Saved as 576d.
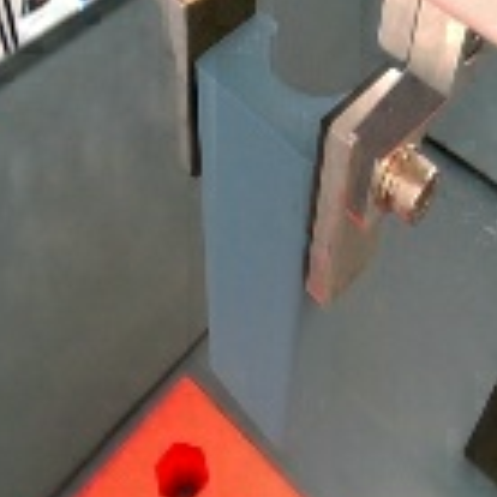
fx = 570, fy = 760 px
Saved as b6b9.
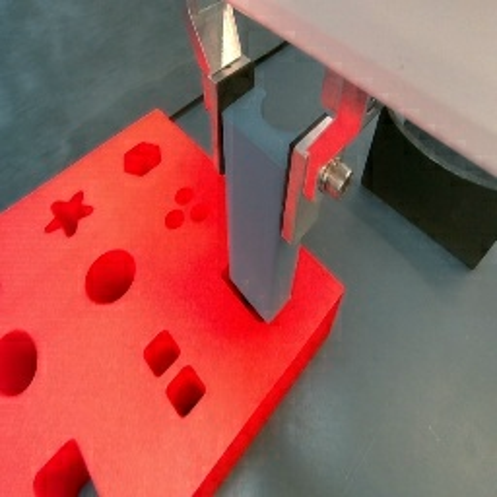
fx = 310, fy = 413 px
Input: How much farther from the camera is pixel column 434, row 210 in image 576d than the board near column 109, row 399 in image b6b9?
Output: 40.1 cm
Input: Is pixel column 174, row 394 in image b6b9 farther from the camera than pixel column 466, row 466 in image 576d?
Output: no
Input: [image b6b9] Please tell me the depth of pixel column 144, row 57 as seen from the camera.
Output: 35.7 cm
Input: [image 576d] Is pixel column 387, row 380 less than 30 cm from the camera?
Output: no
